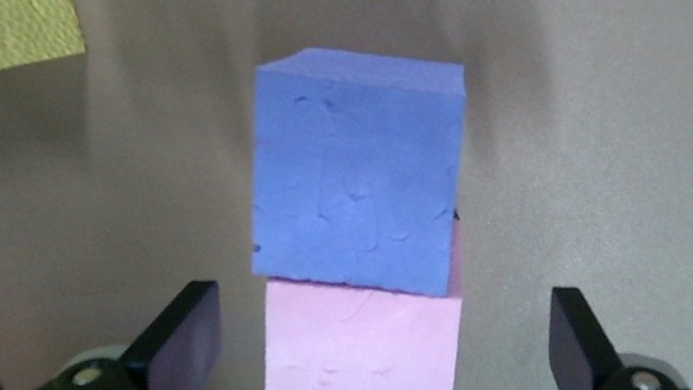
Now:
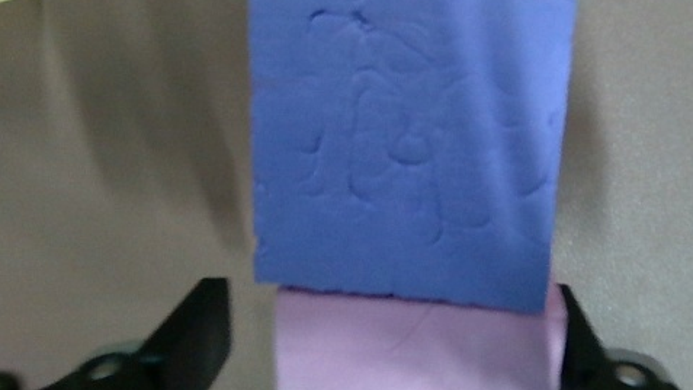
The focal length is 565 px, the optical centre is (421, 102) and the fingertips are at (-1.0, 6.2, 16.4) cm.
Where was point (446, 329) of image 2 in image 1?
[382, 306]
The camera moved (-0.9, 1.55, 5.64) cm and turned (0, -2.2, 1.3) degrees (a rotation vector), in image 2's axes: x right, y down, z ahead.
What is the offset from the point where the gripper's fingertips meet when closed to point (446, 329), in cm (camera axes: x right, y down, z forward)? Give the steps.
In image 1: (382, 306)
Lens distortion: small
With the camera's turn undone = (382, 306) rotated by (0, 2.2, -1.3) degrees = (408, 306)
Parallax in x = 408 - 446 = -38 px
Pixels from centre = 408 - 421 = -13 px
Depth = (focal length * move right - pixels from centre * move ahead) / parallax = (565 * (-0.9) - (-13) * 5.64) / (-38) = (-508.5 - (-73.32)) / (-38) = -435.18 / (-38) = 11.5 cm
Right of the camera = (x - centre x) * depth / focal length = (446 - 421) * 11.5 / 565 = 0.5 cm
Down from the camera = (y - centre y) * depth / focal length = (329 - 102) * 11.5 / 565 = 4.6 cm
From the fingertips = (right, down, depth) - fingertips = (0.5, 4.6, 11.5) - (-1.0, 6.2, 16.4) = (1.5, -1.6, -4.9) cm
Between the fingers? no
